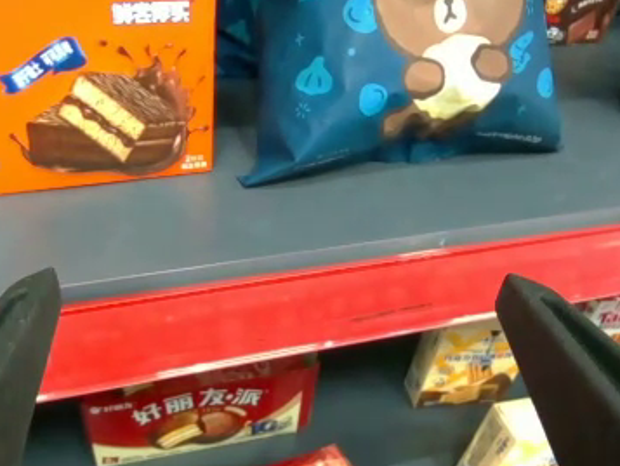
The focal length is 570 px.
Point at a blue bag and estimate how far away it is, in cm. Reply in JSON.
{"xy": [408, 75], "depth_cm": 28.5}
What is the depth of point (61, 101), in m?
0.27
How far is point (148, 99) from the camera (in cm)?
28.2
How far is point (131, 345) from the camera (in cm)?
25.2
